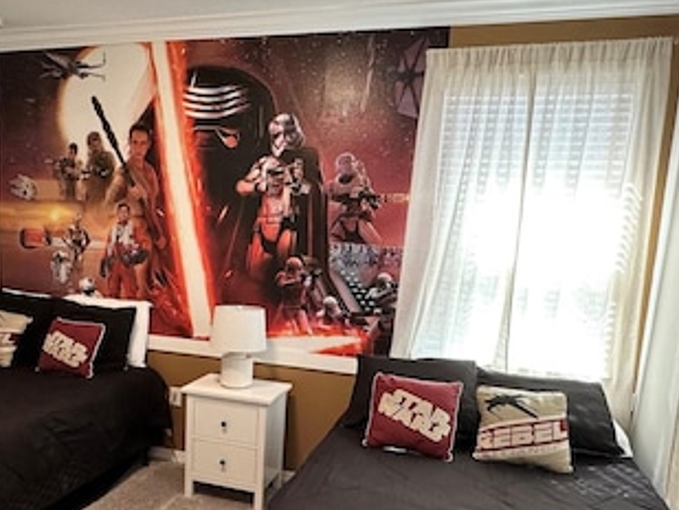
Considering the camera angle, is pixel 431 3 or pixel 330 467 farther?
pixel 431 3

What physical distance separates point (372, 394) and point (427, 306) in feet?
1.83

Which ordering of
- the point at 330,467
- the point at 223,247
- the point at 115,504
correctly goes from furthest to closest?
the point at 223,247 → the point at 115,504 → the point at 330,467

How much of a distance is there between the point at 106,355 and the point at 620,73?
2.77 m

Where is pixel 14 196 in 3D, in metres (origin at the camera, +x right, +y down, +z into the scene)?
(-1.97, -0.34, 3.58)

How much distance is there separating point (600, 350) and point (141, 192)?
8.06 feet

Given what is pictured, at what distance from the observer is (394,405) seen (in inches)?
98.4

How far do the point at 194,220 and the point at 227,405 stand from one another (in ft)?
3.41

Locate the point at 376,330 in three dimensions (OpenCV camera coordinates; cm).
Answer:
(18, 40, 307)

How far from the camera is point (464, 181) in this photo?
9.54 ft

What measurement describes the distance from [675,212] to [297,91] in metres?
1.79

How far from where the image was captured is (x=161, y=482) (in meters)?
3.06

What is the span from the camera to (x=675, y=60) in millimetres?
2798

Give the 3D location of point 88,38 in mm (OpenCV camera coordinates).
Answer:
(-1396, -1175, 3406)

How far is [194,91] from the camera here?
10.8 feet

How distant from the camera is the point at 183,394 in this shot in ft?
10.4

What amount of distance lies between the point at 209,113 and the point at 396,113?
98 cm

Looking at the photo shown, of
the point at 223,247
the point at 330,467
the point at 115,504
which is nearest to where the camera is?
the point at 330,467

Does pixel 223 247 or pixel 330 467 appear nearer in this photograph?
pixel 330 467

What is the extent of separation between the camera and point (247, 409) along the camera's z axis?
2.83 meters

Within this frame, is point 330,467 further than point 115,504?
No

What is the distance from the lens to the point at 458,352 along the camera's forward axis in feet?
9.54

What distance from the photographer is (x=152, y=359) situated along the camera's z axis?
11.1 feet
